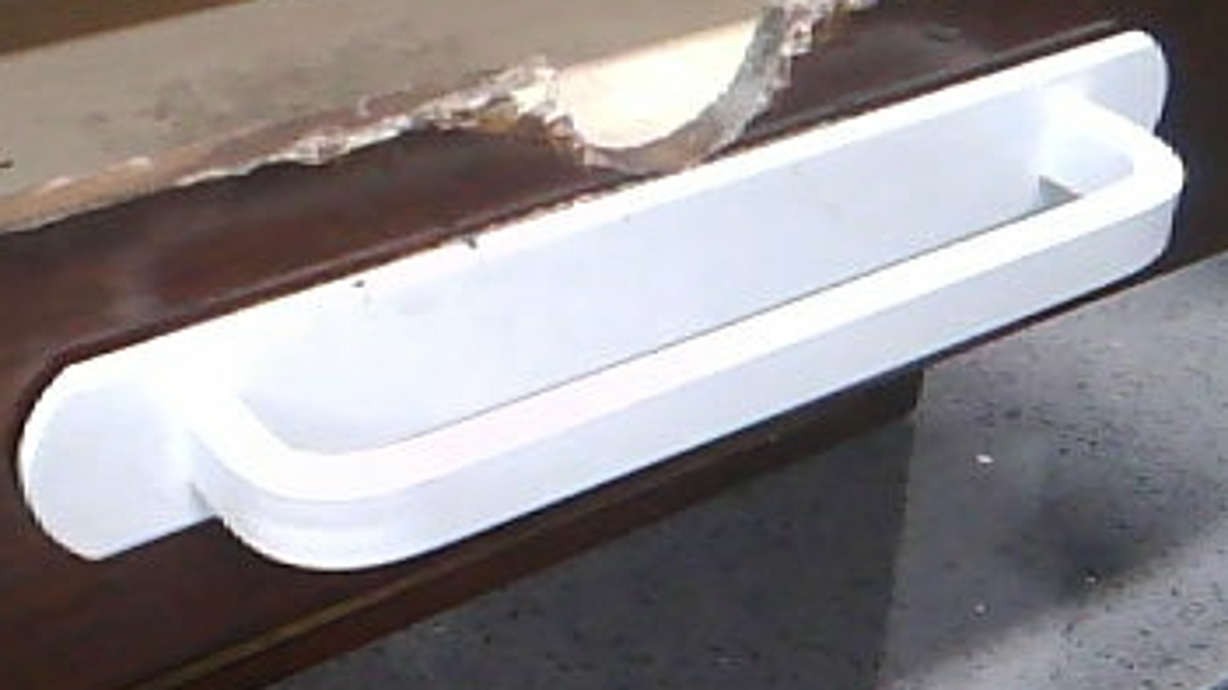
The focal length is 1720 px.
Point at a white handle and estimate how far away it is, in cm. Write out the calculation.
Position in the image: (837, 253)
Edge pixels: (43, 524), (1176, 161)
Span in the image = sqrt((1176 - 43)^2 + (524 - 161)^2) = 1190 px
True span: about 18.3 cm
Distance from the camera = focal length * true span / span in the image = 1720 * 18.3 / 1190 = 26.5 cm
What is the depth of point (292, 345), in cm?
23.0
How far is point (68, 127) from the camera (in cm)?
38.3
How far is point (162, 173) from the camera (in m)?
0.22
